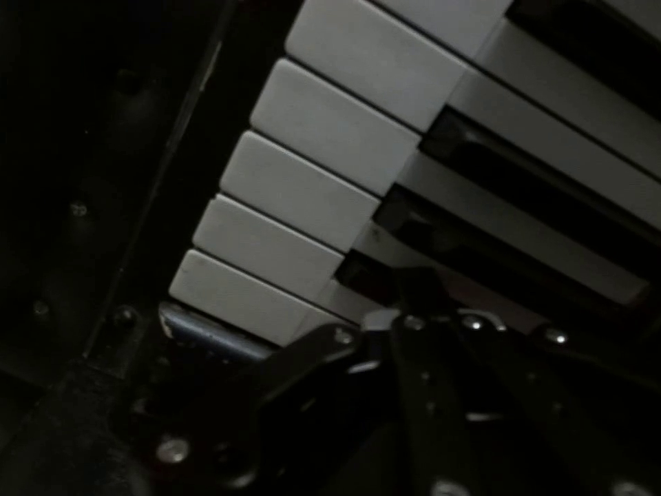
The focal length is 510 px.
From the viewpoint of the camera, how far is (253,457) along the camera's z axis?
86 millimetres

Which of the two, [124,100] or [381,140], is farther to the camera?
[124,100]

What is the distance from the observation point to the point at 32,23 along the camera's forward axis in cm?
39.9

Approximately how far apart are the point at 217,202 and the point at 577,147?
4.40 inches

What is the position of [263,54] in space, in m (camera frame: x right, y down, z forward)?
(-0.020, -0.058, 0.152)

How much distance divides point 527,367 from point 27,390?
63.7 cm

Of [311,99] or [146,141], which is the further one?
[146,141]

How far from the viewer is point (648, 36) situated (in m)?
0.137

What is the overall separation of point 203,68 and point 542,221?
0.392 feet

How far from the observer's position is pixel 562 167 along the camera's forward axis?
0.156 meters

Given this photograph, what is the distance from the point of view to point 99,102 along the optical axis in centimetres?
42.6

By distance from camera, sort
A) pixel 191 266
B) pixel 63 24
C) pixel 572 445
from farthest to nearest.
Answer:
1. pixel 63 24
2. pixel 191 266
3. pixel 572 445

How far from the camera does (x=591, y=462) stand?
7.5 cm

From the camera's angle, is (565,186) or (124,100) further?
(124,100)

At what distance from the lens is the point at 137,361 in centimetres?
19.0

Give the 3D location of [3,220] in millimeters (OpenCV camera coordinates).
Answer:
(-316, -27, 481)

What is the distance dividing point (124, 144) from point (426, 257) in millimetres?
359

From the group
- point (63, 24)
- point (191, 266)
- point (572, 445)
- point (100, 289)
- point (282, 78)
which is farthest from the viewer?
point (100, 289)

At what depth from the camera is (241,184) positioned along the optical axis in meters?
0.160

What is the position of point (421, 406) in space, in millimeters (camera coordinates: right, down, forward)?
(16, 28, 90)

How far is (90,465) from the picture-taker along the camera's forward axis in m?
0.188

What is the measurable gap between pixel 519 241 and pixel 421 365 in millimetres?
82
